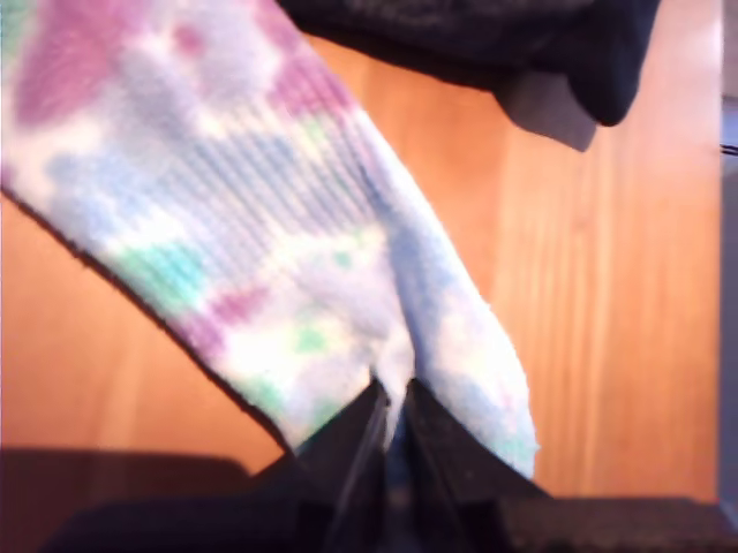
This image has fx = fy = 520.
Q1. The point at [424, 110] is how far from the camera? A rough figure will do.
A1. 15cm

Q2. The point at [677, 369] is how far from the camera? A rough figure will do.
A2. 16cm

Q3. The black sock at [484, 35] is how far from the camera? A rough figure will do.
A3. 14cm

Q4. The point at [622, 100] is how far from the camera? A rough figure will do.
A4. 15cm

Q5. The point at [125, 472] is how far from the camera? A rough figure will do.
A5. 11cm

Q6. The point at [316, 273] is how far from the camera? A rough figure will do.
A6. 12cm

